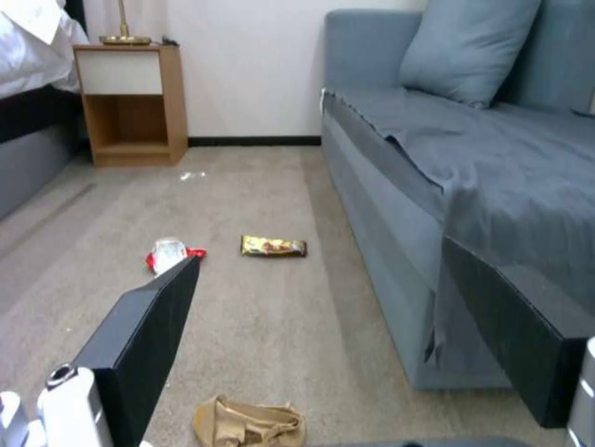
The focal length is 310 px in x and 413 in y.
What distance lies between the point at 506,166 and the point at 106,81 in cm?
161.1

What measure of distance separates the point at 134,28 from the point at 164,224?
108.2 cm

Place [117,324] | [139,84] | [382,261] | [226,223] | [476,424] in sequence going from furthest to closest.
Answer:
[139,84] > [226,223] > [382,261] > [476,424] > [117,324]

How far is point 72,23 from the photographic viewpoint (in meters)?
1.521

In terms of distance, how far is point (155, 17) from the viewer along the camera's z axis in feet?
5.460

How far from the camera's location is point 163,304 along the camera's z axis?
8.8 cm

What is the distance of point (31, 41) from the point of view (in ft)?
3.778

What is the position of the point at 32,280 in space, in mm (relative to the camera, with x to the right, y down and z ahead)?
(-714, 124, 816)

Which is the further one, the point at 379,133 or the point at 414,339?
the point at 379,133

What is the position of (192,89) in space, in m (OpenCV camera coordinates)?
(-0.615, -0.571, 1.786)

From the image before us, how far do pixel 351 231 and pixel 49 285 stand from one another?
0.885 metres

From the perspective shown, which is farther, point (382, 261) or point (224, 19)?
point (224, 19)

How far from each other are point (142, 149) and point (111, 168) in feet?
0.546

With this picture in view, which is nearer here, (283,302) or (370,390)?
(370,390)

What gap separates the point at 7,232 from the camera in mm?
1015

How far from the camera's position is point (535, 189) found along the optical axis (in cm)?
43.1

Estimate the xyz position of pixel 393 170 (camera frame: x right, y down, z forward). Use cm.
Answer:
(19.2, -7.4, 60.9)

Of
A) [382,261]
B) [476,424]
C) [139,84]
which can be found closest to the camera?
[476,424]

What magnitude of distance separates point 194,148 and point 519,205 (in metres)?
1.725

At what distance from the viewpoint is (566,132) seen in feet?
2.415

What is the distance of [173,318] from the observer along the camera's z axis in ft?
0.310

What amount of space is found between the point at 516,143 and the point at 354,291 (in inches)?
17.43

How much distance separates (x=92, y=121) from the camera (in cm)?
150.3
